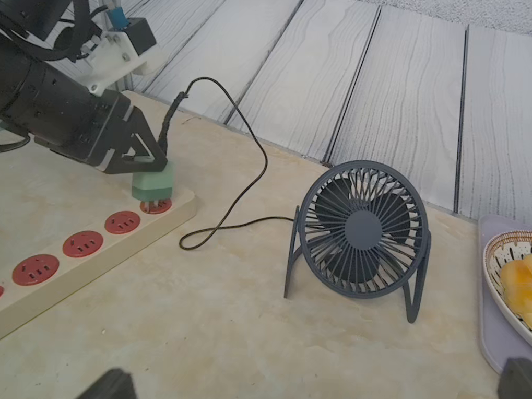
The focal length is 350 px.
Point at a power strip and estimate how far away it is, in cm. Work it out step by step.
Location: (64, 267)
Opposite edges: (59, 238), (87, 284)
Size in the image = √((87 - 59)² + (284 - 238)²) = 54 px
True size ≈ 5.5 cm
Distance from the camera = focal length × true size / size in the image = 350 × 5.5 / 54 = 35.6 cm
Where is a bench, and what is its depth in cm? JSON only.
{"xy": [238, 354], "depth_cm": 32.0}
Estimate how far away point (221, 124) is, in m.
0.654
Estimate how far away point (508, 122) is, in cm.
51.4
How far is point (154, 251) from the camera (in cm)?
40.4
